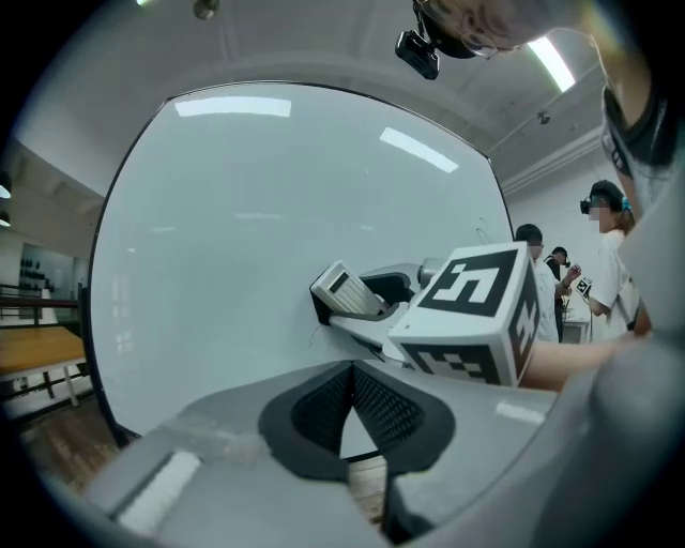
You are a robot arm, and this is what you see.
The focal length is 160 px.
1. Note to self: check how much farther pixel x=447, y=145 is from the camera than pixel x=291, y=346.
15.2 centimetres
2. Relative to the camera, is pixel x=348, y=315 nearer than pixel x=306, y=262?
yes
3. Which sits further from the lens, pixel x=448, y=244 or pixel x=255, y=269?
pixel x=448, y=244
